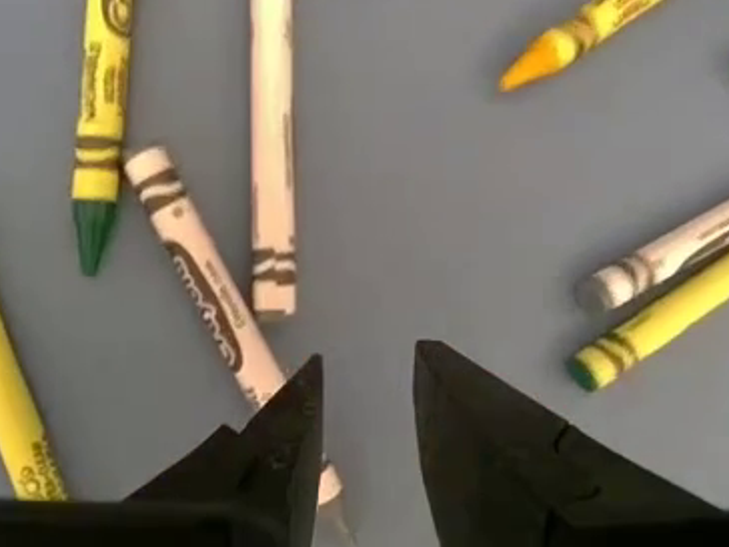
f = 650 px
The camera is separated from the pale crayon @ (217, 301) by 0.13 m.
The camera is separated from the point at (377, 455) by 0.14 m.
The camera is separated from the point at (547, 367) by 0.15 m.
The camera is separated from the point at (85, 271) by 0.12 m.
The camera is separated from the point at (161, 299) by 0.13 m.
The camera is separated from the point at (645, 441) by 0.16 m.
